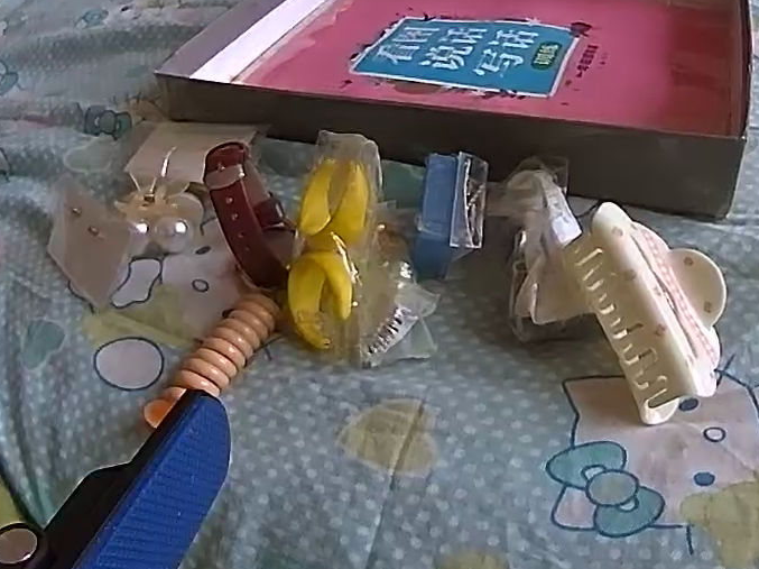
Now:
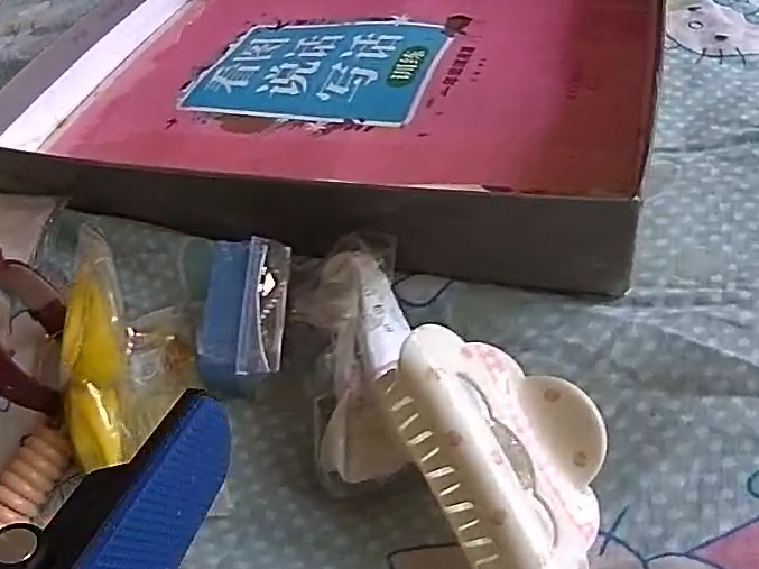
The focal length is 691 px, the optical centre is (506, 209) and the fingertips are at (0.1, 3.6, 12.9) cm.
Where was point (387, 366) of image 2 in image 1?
[570, 239]
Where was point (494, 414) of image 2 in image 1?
[652, 268]
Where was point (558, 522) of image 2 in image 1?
[695, 346]
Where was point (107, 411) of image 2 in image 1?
[350, 264]
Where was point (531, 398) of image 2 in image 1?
[675, 263]
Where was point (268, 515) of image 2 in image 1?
[463, 357]
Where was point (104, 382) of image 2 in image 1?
[351, 241]
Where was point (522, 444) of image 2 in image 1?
[670, 292]
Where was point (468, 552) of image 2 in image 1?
[627, 371]
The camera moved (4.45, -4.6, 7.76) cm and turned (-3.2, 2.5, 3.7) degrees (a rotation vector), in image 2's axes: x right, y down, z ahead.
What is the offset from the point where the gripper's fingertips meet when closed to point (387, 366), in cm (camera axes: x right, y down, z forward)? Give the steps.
Same point in image 1: (570, 239)
Lens distortion: small
Corrected for the turn = (570, 239) rotated by (3.2, -2.5, -3.7) degrees = (540, 197)
Disparity in y = 197 - 366 = -169 px
Pixels from centre = 197 - 209 = -12 px
Depth = (focal length · move down - pixels from centre · move ahead) / disparity = (691 · (-4.6) - (-12) · 7.76) / (-169) = (-3178.6 - (-93.12)) / (-169) = -3085.48 / (-169) = 18.3 cm
Right of the camera ≈ -3.2 cm
Down from the camera ≈ 4.3 cm
From the fingertips = (right, down, depth) - fingertips = (-3.2, 4.3, 18.3) - (0.1, 3.6, 12.9) = (-3.3, 0.7, 5.4) cm
If I closed now, would that point be between the fingertips? no
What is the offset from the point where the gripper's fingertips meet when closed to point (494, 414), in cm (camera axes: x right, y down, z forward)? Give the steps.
Same point in image 1: (652, 268)
Lens distortion: small
Corrected for the turn = (652, 268) rotated by (3.2, -2.5, -3.7) degrees = (623, 221)
Disparity in y = 221 - 414 = -193 px
Pixels from centre = 221 - 209 = 12 px
Depth = (focal length · move down - pixels from centre · move ahead) / disparity = (691 · (-4.6) - 12 · 7.76) / (-193) = (-3178.6 - 93.12) / (-193) = -3271.72 / (-193) = 17.0 cm
Right of the camera ≈ -0.3 cm
Down from the camera ≈ 5.2 cm
From the fingertips = (right, down, depth) - fingertips = (-0.3, 5.2, 17.0) - (0.1, 3.6, 12.9) = (-0.4, 1.6, 4.1) cm
If I closed now, would that point be between the fingertips? no
